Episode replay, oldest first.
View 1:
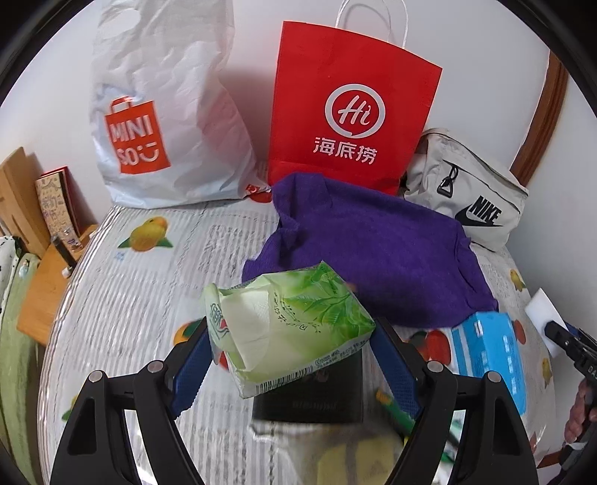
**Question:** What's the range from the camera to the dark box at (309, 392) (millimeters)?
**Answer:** about 137 mm

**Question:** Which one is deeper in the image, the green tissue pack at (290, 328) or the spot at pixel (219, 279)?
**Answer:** the spot at pixel (219, 279)

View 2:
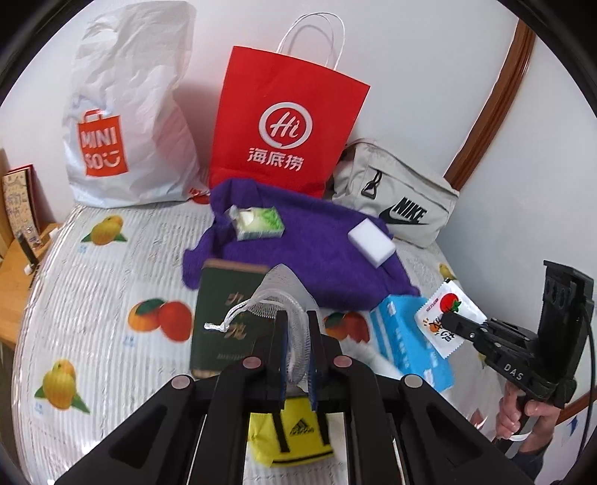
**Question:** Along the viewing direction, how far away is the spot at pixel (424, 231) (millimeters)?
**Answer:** about 499 mm

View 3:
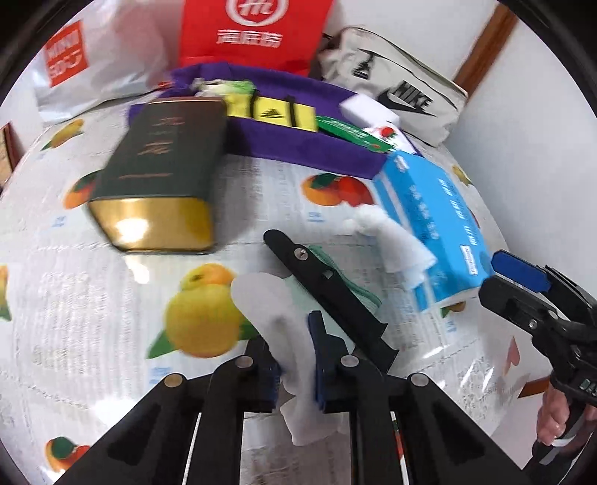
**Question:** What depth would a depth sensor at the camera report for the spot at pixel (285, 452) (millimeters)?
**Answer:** about 105 mm

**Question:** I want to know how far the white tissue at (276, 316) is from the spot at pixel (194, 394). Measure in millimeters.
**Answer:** about 45 mm

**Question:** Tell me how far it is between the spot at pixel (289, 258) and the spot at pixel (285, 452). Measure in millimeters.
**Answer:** about 132 mm

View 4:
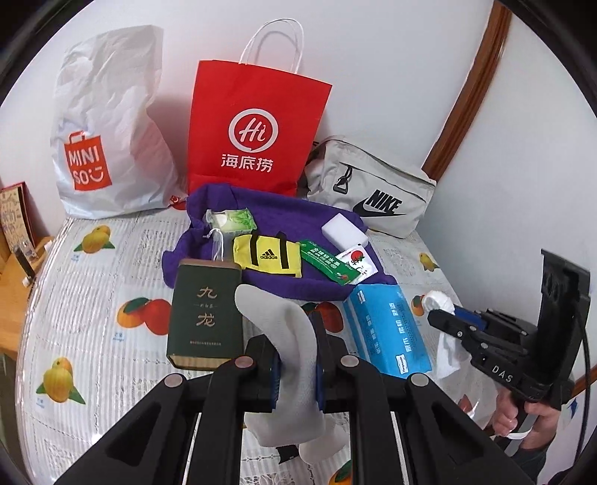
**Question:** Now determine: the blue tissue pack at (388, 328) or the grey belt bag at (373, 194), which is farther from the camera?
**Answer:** the grey belt bag

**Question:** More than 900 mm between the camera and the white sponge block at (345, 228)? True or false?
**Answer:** false

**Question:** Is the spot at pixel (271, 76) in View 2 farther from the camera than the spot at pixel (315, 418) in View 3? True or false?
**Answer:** true

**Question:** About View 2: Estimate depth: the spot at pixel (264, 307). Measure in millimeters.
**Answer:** about 139 mm

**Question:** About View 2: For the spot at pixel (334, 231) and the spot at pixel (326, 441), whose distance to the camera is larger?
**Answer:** the spot at pixel (334, 231)

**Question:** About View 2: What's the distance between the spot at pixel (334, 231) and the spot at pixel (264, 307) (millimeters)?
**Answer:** about 324 mm

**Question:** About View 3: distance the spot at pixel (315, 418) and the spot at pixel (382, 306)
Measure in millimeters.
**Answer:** about 117 mm

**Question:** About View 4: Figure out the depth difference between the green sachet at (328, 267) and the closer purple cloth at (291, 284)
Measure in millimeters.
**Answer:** about 49 mm

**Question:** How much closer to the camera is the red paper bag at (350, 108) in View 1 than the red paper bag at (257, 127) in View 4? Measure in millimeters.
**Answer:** 85 mm

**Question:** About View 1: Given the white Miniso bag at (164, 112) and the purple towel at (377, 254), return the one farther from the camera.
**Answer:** the purple towel

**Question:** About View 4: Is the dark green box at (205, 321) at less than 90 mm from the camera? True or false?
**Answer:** false

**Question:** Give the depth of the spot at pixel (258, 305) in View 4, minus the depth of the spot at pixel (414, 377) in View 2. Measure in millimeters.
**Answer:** 33 mm

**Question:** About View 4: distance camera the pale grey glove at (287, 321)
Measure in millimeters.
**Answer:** about 93 mm

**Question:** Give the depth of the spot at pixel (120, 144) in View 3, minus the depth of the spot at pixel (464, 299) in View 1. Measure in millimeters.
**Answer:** -175 mm

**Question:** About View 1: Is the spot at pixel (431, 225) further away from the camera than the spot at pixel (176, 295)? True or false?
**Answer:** true

